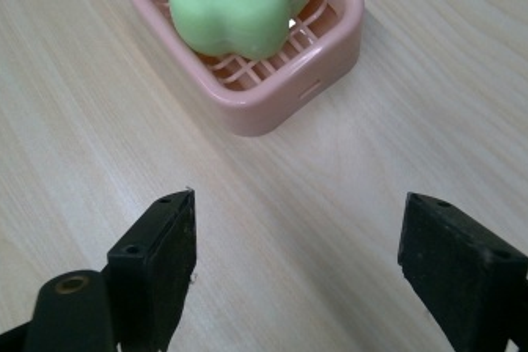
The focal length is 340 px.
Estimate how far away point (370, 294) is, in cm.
15.6
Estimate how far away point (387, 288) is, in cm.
15.6
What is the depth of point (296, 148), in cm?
17.3
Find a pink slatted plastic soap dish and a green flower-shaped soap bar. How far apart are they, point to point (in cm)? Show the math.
Pink slatted plastic soap dish: pixel (255, 91), depth ≈ 14.5 cm
Green flower-shaped soap bar: pixel (222, 27), depth ≈ 14.2 cm
Offset across the image ≈ 2.9 cm
Depth offset = 14.5 - 14.2 = 0.3 cm
Straight-line distance = √(offset across the image² + depth offset²) = √(2.9² + 0.3²) = 2.9 cm
